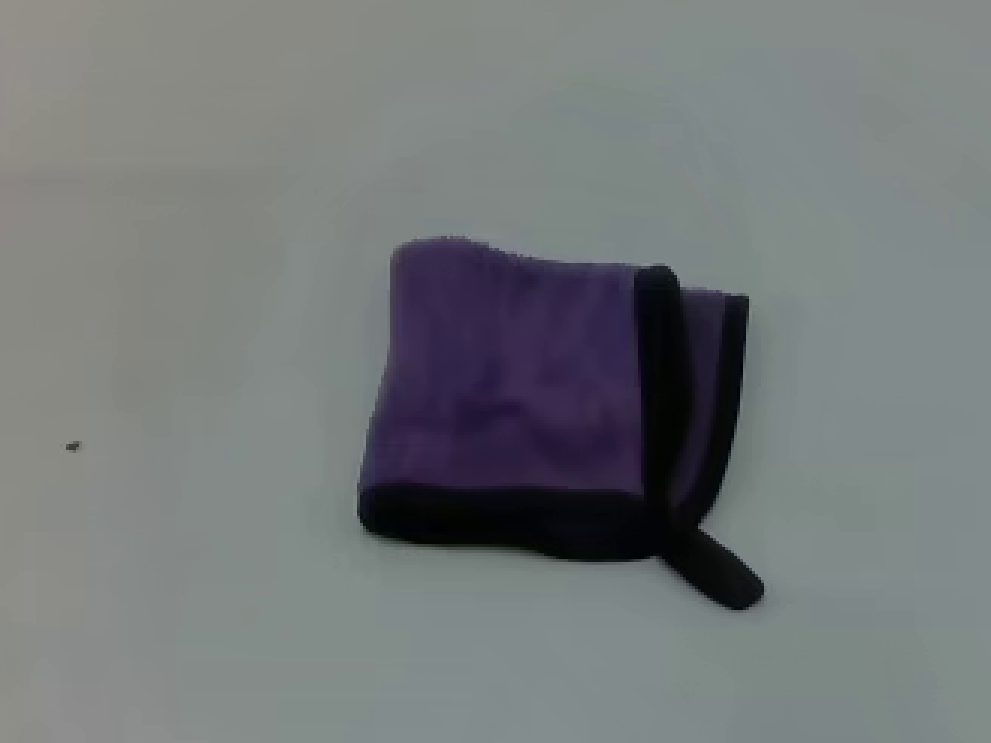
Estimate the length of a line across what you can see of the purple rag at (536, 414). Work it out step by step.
Physical size ≈ 11.1 cm
Edge pixels: (381, 392), (728, 442)
Apparent size = sqrt((728 - 381)^2 + (442 - 392)^2) = 351 px
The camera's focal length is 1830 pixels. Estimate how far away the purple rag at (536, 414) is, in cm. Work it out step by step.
Depth = focal length * physical size / apparent size = 1830 * 11.1 / 351 = 57.9 cm
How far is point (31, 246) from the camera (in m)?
0.63
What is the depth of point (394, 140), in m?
0.66
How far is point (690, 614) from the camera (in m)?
0.56
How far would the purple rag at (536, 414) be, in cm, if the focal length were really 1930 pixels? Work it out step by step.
Depth = focal length * physical size / apparent size = 1930 * 11.1 / 351 = 61.0 cm
